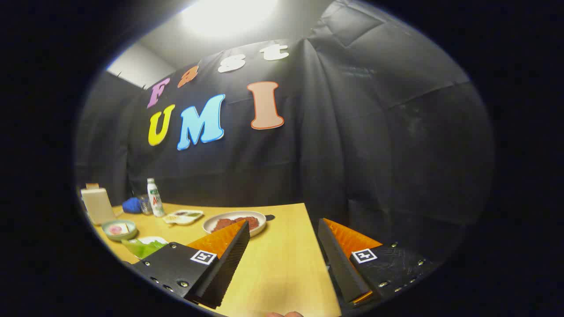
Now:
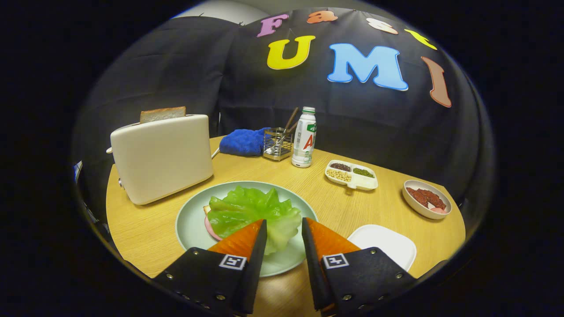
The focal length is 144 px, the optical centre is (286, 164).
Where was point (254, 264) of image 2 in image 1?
on the gripper
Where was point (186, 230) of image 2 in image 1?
hidden
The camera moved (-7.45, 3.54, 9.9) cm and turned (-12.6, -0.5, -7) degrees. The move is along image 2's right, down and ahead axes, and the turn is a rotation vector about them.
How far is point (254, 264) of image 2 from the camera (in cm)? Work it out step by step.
In image 1: it moves with the camera, so can't triangulate
Estimated depth ≈ 6.5 cm
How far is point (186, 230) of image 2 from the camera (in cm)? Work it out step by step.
In image 1: hidden, so can't triangulate
Estimated depth ≈ 14.8 cm
